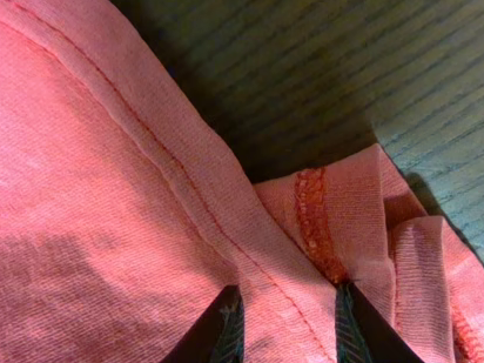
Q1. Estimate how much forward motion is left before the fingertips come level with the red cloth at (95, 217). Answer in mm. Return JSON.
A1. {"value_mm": 12}

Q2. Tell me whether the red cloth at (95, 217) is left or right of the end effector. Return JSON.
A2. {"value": "left"}

